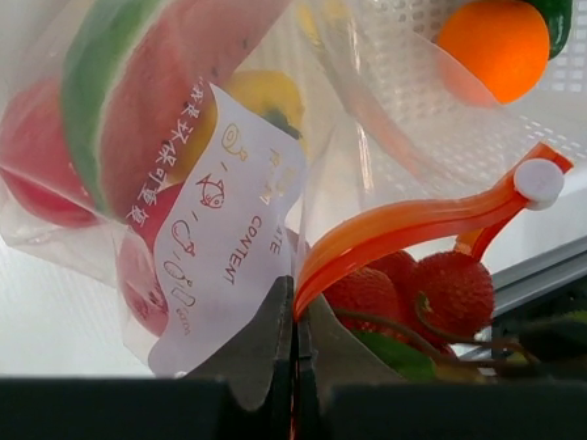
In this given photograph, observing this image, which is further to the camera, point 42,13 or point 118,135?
point 42,13

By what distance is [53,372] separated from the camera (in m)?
0.362

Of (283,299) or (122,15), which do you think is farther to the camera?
(122,15)

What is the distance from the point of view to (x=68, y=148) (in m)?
0.232

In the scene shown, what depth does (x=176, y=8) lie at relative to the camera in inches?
8.63

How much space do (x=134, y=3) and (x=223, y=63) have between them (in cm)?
4.6

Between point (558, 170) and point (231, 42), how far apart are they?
155 mm

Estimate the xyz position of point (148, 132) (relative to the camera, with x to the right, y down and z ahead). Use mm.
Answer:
(-63, -38, 224)

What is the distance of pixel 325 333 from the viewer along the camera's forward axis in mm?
99

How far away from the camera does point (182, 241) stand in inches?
7.06

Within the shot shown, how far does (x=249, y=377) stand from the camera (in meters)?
0.078

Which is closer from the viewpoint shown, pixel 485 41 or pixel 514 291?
pixel 485 41

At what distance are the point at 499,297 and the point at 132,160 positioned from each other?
1.375 feet

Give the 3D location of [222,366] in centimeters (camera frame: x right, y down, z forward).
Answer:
(-1.2, 2.4, 8.4)

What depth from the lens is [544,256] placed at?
536 mm

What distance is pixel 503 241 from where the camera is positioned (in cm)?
50.2

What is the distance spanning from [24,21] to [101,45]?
108mm

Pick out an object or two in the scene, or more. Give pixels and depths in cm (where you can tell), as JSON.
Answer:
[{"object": "clear thin plastic zip-top bag", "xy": [36, 47]}, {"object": "small white slider", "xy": [537, 181], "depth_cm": 16.7}, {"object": "striped toy watermelon slice", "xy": [167, 60], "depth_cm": 21.9}, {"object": "green leaf", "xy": [400, 356]}, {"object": "round red toy fruit", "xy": [29, 152]}, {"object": "red-orange zipper strip", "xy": [409, 224], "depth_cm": 14.4}]
